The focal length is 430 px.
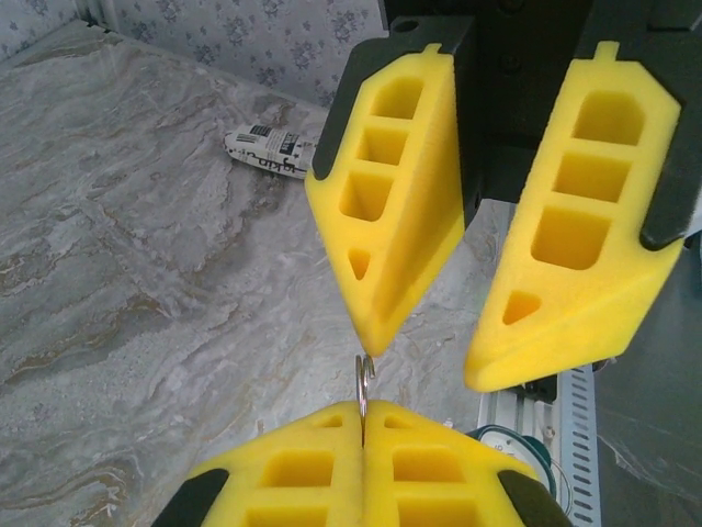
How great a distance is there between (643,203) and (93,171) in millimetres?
574

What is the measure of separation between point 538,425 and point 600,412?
0.082m

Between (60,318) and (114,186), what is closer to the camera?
(60,318)

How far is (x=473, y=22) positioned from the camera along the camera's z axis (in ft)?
0.329

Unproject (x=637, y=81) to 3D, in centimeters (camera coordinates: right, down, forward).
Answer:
(5.0, -3.2, 7.5)

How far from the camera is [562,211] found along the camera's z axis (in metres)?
0.074

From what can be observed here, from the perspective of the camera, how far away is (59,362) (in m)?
0.379

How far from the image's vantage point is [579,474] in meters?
0.418

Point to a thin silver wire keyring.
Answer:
(363, 384)

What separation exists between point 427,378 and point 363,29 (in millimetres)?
504

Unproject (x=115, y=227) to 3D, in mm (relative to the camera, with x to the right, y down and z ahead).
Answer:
(-264, -40, 469)

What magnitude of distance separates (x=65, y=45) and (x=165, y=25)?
15.9 centimetres

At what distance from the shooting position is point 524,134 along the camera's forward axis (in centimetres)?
12.3

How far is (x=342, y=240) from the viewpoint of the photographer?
8.8 cm

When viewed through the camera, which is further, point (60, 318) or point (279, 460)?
point (60, 318)

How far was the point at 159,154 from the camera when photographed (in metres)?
0.543

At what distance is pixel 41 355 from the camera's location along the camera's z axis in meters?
0.379

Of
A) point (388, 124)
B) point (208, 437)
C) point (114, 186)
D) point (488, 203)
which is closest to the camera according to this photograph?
point (388, 124)
